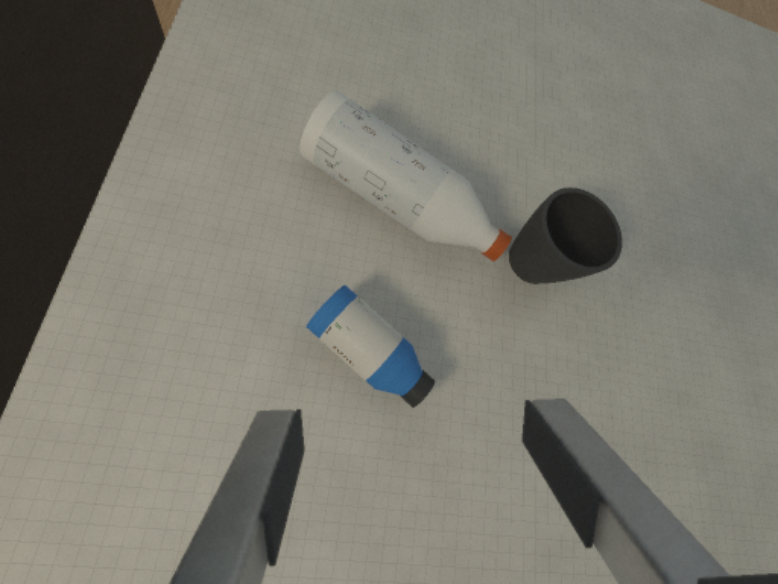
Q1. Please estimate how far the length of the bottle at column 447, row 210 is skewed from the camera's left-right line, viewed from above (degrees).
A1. 31

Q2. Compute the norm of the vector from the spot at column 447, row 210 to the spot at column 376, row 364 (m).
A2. 0.149

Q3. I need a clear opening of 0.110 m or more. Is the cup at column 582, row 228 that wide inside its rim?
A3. no

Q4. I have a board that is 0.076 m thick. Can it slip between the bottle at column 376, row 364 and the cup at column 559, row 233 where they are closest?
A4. yes

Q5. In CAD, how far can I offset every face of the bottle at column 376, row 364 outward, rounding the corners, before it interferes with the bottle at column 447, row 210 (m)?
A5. 0.085

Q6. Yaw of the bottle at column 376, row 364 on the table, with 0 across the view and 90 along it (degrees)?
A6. 40

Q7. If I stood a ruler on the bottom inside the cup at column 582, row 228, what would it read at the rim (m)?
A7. 0.078

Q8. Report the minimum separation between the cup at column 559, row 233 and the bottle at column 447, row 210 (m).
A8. 0.012

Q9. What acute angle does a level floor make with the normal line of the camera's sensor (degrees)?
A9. 68

